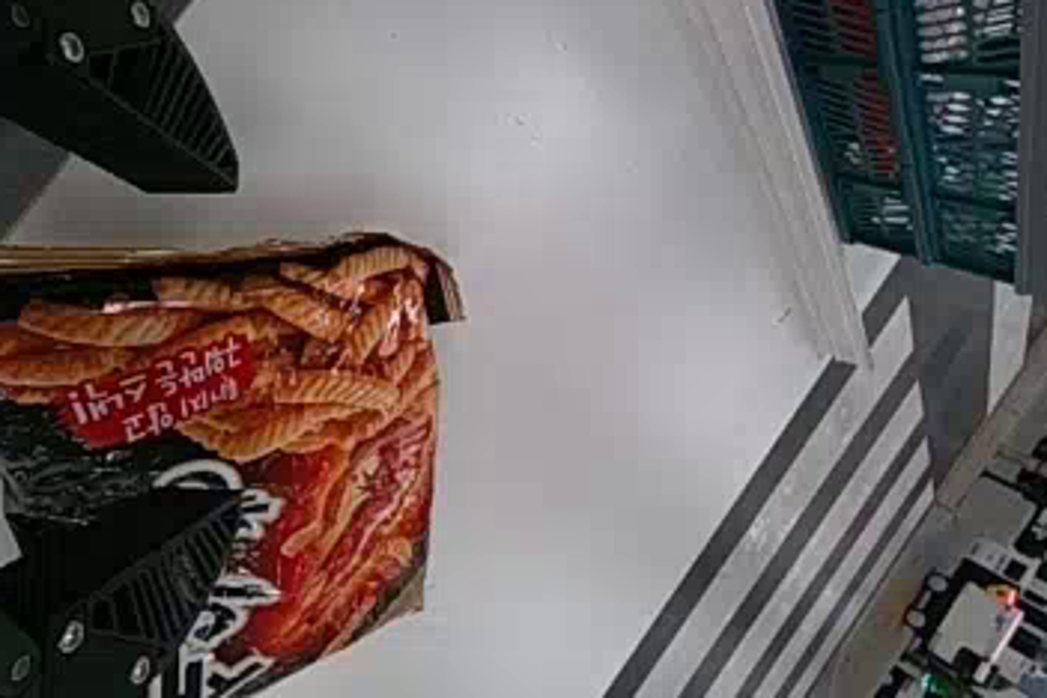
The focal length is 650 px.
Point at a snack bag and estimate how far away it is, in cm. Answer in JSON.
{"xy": [228, 371], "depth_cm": 19.2}
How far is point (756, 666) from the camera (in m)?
3.927
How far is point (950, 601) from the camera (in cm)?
580.2
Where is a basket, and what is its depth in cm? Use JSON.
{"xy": [905, 49], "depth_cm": 32.2}
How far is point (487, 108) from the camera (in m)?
0.273
